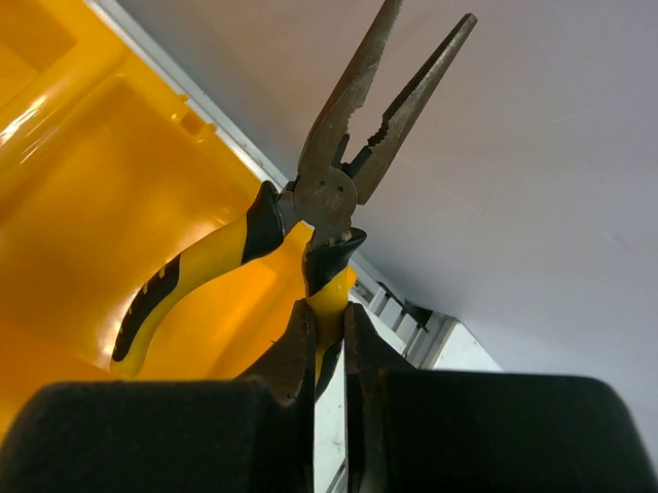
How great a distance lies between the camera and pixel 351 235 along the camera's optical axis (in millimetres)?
117

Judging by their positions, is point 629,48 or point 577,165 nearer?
point 629,48

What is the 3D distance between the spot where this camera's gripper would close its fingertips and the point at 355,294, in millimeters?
186

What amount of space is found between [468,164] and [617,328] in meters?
0.156

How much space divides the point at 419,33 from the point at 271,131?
0.125 metres

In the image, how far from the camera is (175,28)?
0.690ft

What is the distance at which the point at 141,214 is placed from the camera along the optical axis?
0.209 meters

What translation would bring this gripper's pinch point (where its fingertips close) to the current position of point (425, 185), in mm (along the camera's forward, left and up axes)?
(74, -52, 58)

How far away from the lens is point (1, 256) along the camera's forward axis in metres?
0.175

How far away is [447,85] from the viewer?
0.160 meters

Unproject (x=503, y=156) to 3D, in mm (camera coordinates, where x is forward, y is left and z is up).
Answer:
(177, -74, 41)

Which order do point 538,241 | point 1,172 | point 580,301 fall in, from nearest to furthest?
point 1,172
point 538,241
point 580,301

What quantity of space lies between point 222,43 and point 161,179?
3.01 inches

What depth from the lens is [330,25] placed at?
163 millimetres

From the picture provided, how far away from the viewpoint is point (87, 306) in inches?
7.84

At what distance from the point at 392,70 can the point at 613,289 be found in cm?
16.7

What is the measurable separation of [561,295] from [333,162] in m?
0.205

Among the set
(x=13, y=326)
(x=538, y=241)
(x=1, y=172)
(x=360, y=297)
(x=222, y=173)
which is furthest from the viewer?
(x=360, y=297)

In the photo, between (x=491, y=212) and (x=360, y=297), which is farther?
(x=360, y=297)

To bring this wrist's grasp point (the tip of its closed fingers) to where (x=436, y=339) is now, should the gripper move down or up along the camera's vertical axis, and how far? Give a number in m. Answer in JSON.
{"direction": "down", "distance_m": 0.062}

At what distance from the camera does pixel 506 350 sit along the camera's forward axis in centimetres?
39.0

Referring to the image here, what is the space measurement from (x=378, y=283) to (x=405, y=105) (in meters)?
0.259

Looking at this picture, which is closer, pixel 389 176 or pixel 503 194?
pixel 503 194

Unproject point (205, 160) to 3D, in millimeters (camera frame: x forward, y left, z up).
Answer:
(157, 50, 34)

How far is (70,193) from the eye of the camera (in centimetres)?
18.8

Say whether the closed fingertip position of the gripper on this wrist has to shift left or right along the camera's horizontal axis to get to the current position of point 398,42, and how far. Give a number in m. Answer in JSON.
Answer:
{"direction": "right", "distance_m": 0.027}

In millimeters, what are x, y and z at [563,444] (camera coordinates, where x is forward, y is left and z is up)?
(31, -18, -15)
